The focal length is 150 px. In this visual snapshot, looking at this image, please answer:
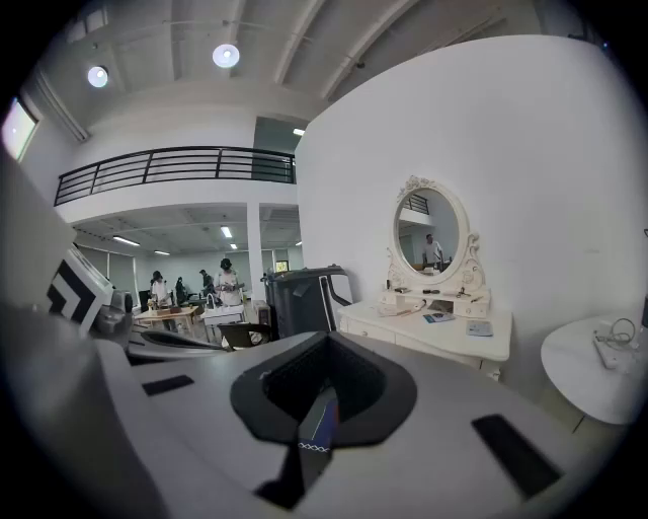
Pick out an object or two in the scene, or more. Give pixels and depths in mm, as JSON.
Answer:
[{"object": "dressing table", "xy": [436, 337], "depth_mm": 506}]

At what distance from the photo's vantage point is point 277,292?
1174mm

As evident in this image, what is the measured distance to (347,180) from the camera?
4.970 feet

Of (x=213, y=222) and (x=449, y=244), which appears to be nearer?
(x=449, y=244)

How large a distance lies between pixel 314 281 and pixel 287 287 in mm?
218

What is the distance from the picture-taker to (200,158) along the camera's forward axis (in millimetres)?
2232

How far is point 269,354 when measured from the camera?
0.234ft

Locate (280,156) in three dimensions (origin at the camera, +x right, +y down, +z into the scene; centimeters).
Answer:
(-110.2, -240.3, 310.3)

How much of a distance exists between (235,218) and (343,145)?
309.3 centimetres

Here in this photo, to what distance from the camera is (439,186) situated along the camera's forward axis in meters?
0.738

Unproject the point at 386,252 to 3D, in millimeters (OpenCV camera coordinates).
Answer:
(463, -51, 1174)

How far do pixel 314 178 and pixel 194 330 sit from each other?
3.664 metres

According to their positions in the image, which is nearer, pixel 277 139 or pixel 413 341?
pixel 413 341

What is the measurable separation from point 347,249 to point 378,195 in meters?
0.648

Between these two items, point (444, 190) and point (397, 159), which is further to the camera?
point (397, 159)

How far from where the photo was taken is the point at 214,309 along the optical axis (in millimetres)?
2261

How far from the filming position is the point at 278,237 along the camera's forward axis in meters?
4.676

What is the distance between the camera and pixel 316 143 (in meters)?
2.104
